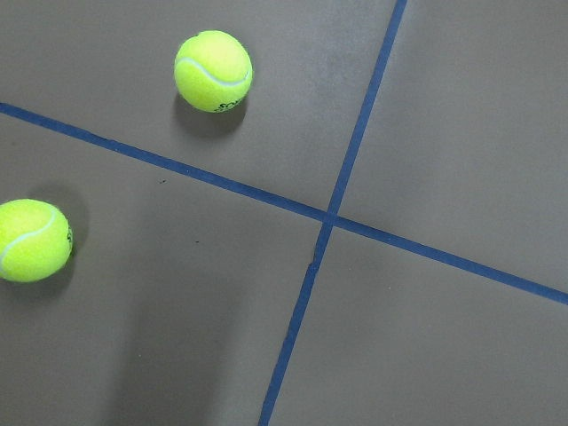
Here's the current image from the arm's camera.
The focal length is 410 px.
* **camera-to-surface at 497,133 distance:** 39.6 cm
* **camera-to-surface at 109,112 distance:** 38.7 cm
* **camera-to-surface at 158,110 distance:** 38.9 cm
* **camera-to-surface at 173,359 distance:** 36.4 cm
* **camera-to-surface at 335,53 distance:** 39.9 cm
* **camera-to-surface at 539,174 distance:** 39.3 cm
